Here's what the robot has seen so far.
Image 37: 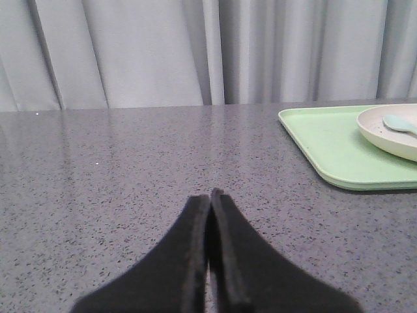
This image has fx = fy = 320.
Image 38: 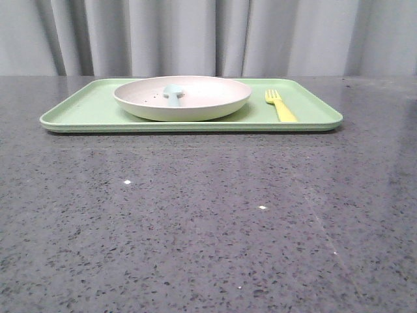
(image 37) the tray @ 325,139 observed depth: 17.3 inches
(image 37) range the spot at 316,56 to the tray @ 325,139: 11.1 inches
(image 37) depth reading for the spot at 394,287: 7.9 inches
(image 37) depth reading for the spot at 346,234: 9.9 inches
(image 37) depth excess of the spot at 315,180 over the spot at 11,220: 1.8 inches
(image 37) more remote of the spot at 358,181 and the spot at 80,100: the spot at 80,100
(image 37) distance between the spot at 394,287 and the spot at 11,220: 12.2 inches
